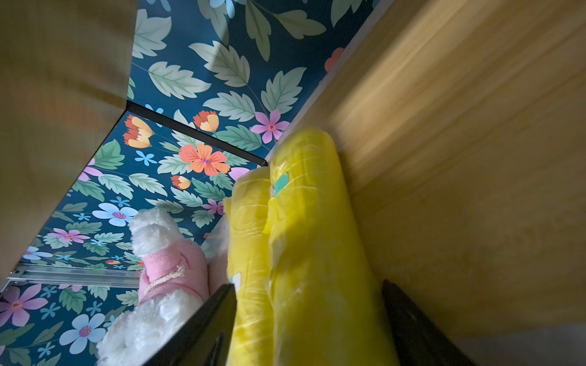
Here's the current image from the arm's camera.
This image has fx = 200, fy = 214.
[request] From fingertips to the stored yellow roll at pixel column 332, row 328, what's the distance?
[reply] 0.022 m
